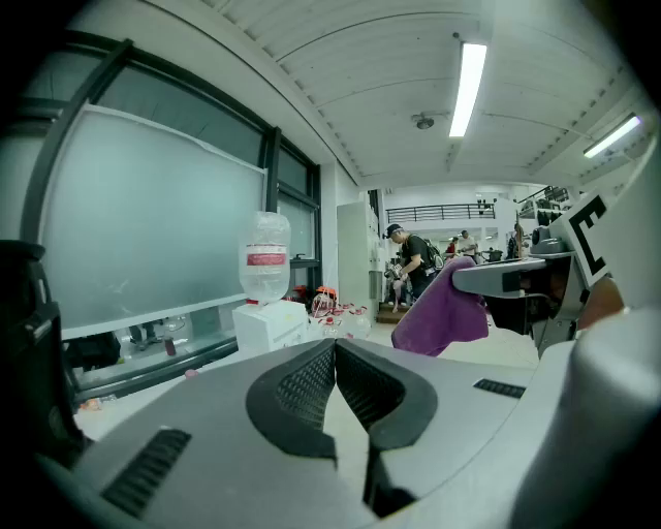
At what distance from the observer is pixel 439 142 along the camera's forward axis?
5.689ft

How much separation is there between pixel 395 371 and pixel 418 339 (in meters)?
0.141

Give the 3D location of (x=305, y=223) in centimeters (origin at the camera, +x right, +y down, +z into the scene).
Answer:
(-35.7, -52.8, 201.7)

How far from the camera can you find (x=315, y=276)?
2.191 meters

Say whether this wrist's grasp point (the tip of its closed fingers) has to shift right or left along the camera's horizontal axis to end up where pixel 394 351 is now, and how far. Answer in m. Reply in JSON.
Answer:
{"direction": "right", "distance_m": 0.029}

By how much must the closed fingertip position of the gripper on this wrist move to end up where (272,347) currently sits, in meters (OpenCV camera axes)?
(-0.279, 0.329, 0.520)

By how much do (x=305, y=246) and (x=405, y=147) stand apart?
7.329 ft

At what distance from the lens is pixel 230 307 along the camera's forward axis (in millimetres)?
1159

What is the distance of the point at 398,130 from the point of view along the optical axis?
1683 mm

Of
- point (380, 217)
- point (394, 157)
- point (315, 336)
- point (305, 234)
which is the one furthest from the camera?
point (380, 217)

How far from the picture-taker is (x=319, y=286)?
2177 millimetres

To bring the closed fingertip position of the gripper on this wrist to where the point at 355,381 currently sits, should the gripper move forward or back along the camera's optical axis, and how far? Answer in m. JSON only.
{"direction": "back", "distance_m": 0.030}

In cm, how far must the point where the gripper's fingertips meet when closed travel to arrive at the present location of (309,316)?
185.4

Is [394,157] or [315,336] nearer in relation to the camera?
[315,336]

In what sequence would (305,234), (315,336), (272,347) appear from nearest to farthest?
1. (272,347)
2. (315,336)
3. (305,234)

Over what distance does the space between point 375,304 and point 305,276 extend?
1.112 metres

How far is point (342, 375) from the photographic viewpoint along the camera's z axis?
0.307 feet

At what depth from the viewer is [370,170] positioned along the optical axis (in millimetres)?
2861

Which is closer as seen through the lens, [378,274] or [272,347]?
[272,347]

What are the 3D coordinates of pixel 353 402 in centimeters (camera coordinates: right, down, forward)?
(1.4, 9.0, 8.1)

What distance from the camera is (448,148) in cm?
180.8

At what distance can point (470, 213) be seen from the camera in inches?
202.90

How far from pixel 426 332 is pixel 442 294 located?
0.050 metres

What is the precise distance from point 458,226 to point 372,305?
6202mm

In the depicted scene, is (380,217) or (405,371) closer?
(405,371)

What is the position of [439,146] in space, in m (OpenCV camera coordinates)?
(1.695, -1.854, 1.825)

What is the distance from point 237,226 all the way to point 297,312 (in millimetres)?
894
